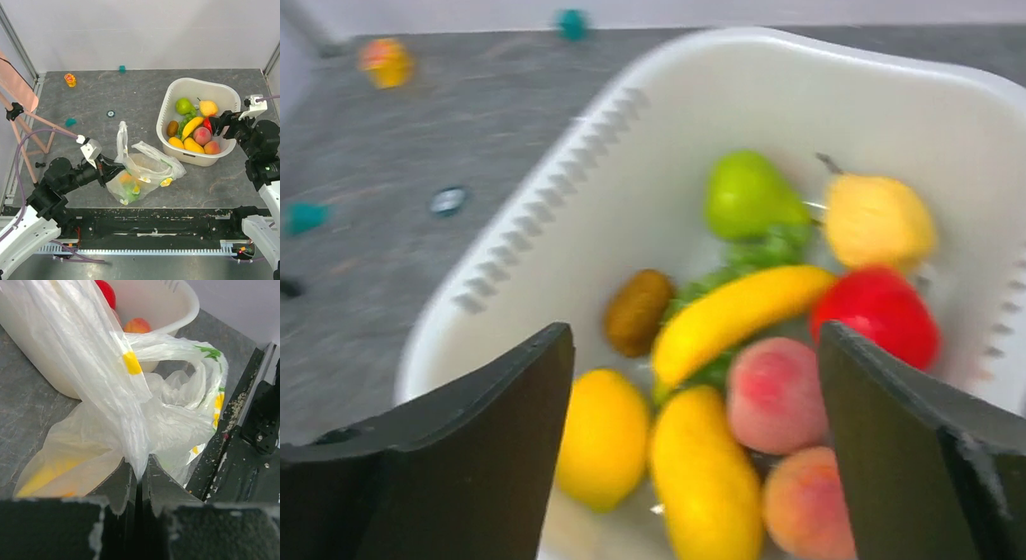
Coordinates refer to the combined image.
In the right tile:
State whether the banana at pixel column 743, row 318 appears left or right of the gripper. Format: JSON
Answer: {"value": "right"}
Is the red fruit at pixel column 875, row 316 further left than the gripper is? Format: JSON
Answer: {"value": false}
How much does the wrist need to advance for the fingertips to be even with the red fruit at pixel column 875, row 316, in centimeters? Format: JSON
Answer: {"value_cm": 9.8}
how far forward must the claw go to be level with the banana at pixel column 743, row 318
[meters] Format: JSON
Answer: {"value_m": 0.115}
